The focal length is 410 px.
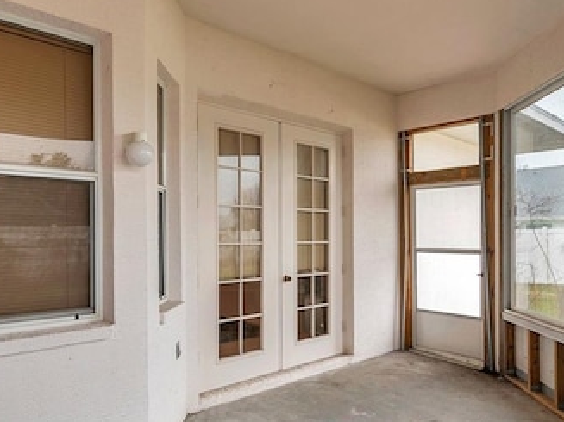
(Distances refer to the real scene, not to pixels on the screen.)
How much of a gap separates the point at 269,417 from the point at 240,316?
85cm

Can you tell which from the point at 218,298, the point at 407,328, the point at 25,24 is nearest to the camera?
the point at 25,24

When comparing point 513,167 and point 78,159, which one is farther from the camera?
point 513,167

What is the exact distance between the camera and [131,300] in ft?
7.23

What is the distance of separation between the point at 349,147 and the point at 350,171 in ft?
0.83

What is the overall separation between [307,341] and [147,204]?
2360mm

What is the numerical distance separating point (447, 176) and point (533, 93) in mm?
1170

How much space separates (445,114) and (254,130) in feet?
7.01

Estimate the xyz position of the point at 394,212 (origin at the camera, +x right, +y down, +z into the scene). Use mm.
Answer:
(1291, 37, 4756)

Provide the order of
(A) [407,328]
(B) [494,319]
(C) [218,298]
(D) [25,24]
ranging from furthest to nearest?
(A) [407,328]
(B) [494,319]
(C) [218,298]
(D) [25,24]

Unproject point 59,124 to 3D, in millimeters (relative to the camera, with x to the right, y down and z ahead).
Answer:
(-1153, -439, 2168)

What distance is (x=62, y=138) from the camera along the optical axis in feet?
7.13

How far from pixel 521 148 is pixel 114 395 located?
375cm

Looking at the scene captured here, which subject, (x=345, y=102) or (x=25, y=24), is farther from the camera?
(x=345, y=102)

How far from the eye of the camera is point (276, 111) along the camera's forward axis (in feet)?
12.1

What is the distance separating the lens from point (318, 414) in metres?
3.02

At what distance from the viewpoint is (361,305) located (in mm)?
4341

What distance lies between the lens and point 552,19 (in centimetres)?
310

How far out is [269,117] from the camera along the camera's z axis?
149 inches

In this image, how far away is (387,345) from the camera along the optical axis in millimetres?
4593

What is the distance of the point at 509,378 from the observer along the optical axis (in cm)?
373

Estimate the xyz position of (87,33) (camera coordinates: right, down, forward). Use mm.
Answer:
(-1030, -930, 2235)

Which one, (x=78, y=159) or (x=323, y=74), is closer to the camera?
(x=78, y=159)
